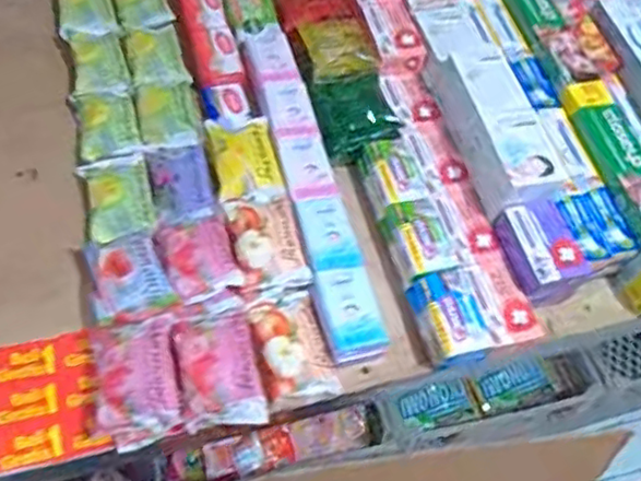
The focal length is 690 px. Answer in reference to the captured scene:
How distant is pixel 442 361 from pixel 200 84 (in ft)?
1.35

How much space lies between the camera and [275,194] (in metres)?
0.70

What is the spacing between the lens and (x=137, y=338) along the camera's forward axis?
0.59 meters

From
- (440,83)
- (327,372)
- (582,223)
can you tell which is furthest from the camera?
(440,83)

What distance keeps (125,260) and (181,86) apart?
0.25m

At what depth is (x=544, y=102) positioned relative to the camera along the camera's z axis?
31.03 inches

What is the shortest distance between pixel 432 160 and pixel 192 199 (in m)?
0.27

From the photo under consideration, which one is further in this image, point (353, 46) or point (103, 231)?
point (353, 46)

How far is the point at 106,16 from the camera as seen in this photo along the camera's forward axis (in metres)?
0.84

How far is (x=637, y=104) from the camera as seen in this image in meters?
0.81

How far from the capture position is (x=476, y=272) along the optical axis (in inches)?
26.93

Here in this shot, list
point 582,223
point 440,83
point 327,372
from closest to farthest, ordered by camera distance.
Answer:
point 327,372, point 582,223, point 440,83

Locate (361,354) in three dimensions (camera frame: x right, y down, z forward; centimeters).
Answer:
(3.8, 10.5, 63.4)

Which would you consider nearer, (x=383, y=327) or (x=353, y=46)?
(x=383, y=327)

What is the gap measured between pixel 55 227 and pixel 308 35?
0.36 meters

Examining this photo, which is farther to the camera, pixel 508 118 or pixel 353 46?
pixel 353 46

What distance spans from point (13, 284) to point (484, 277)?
46.2 centimetres

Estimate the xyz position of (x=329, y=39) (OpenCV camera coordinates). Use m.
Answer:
(0.010, -0.233, 0.801)

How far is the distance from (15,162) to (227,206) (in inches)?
9.41

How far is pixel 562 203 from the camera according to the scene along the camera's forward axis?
0.71m

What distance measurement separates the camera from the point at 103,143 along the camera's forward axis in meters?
0.73

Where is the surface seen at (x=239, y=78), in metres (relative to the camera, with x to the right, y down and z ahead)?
(-0.093, -0.187, 0.794)

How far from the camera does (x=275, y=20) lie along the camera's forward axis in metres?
0.84
